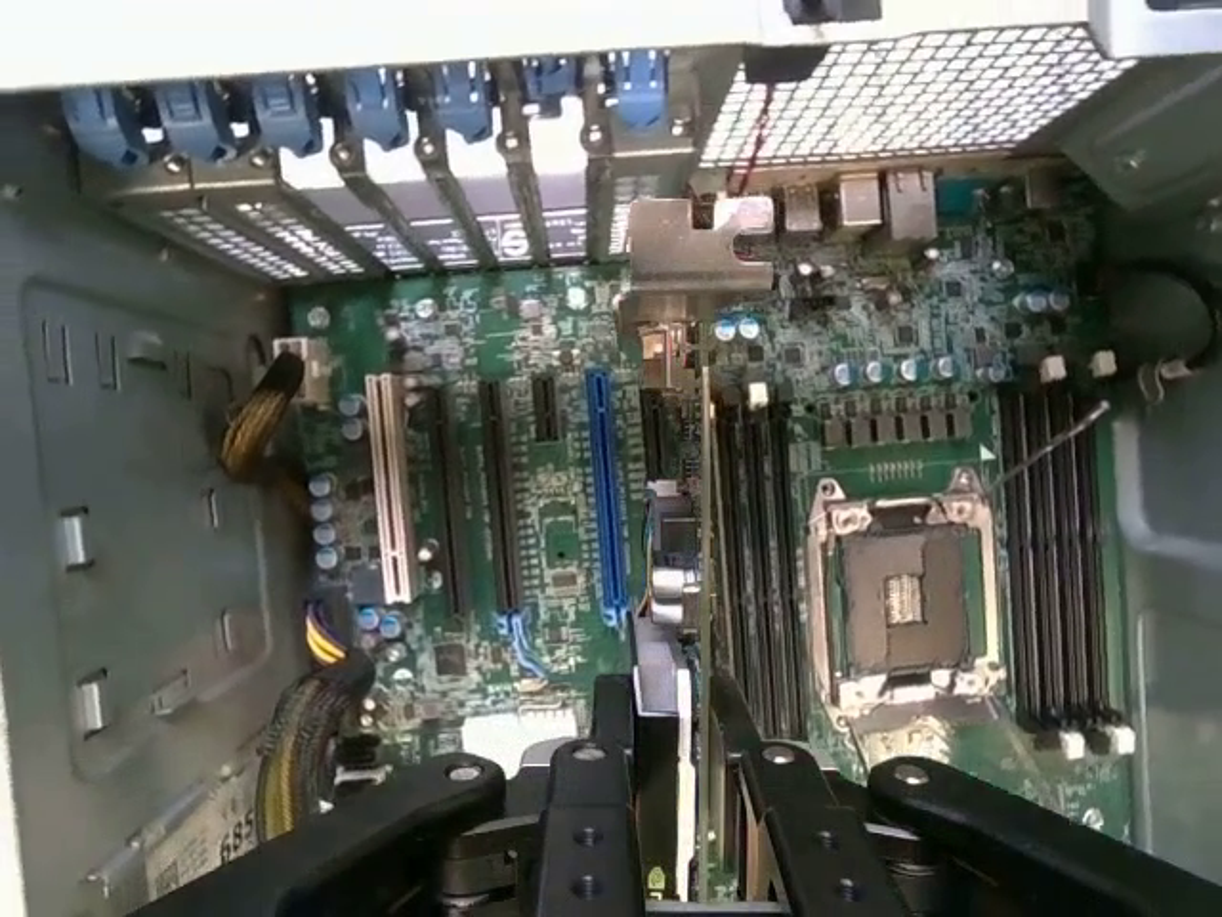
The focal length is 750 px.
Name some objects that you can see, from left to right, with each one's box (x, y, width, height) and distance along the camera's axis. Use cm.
- blue plastic clip: [61, 88, 90, 80]; 16.3 cm
- blue plastic clip: [153, 80, 84, 82]; 16.6 cm
- blue plastic clip: [250, 75, 73, 82]; 16.7 cm
- black cable bundle: [256, 651, 118, 190]; 22.0 cm
- green motherboard: [292, 180, 838, 657]; 29.4 cm
- blue plastic clip: [344, 67, 67, 84]; 16.7 cm
- black memory slot: [428, 390, 44, 229]; 28.6 cm
- blue plastic clip: [433, 61, 60, 82]; 16.9 cm
- black memory slot: [479, 380, 44, 231]; 28.5 cm
- blue plastic clip: [523, 57, 54, 60]; 17.3 cm
- black memory slot: [531, 374, 30, 69]; 28.6 cm
- blue expansion slot: [586, 369, 42, 258]; 28.9 cm
- blue plastic clip: [611, 50, 57, 82]; 16.8 cm
- black memory slot: [640, 388, 28, 92]; 28.7 cm
- black memory slot: [714, 405, 50, 311]; 29.5 cm
- black memory slot: [739, 413, 48, 323]; 29.2 cm
- black memory slot: [769, 403, 37, 336]; 29.5 cm
- black memory slot: [999, 392, 45, 338]; 30.0 cm
- black memory slot: [1048, 390, 42, 332]; 29.9 cm
- black memory slot: [1075, 428, 40, 292]; 29.8 cm

